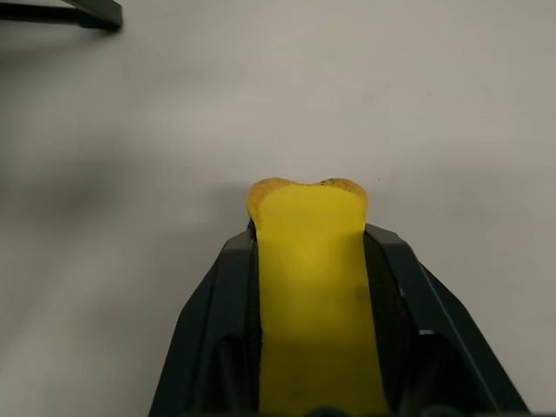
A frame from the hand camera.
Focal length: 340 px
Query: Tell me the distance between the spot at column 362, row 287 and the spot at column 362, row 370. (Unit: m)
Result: 0.019 meters
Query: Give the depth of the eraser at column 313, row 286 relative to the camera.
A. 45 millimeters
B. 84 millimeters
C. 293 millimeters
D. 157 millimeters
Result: B
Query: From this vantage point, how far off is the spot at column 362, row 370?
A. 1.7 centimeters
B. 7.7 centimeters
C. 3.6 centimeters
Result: B
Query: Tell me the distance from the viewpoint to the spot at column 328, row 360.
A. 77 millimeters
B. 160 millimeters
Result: A
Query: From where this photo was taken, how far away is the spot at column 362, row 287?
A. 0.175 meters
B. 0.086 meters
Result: B
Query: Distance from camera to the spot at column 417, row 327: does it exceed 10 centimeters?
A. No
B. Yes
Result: A
